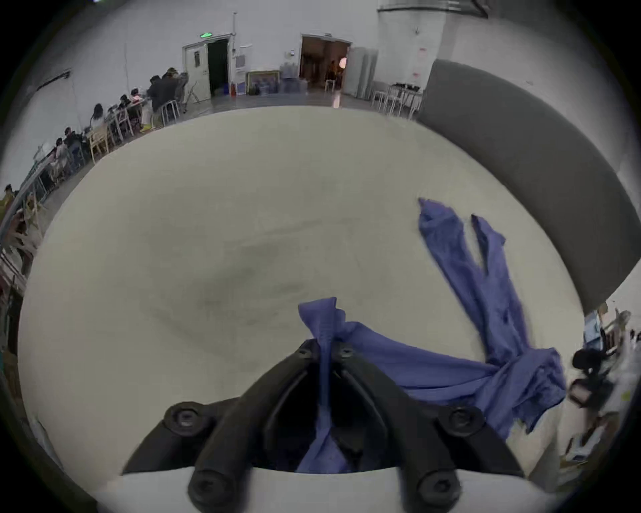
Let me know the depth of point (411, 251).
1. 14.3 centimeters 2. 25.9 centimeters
2. 25.9 centimeters
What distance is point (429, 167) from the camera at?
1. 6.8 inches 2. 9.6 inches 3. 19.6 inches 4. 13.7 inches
3. 19.6 inches
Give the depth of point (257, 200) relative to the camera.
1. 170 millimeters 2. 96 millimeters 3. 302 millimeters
3. 302 millimeters
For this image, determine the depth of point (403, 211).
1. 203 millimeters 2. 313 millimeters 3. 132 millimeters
2. 313 millimeters
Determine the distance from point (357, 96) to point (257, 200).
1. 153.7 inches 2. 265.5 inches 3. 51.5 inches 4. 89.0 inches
2. 265.5 inches
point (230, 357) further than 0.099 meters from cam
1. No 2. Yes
2. Yes
